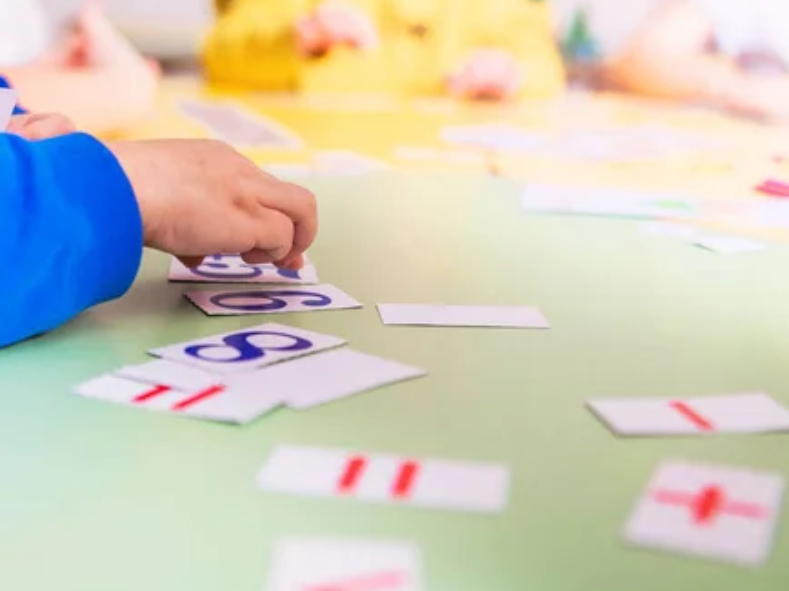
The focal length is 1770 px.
Q1. How far back from the lens is the card with blue digit at x=248, y=348 in meters?
A1. 0.669

Q2. Estimate how far from the lens the white flashcard at x=388, y=479 is. Measure in meters.
A2. 0.553

Q3. distance the white flashcard at x=388, y=479 and the card with blue digit at x=248, y=348
Measure in meters.
A3. 0.131

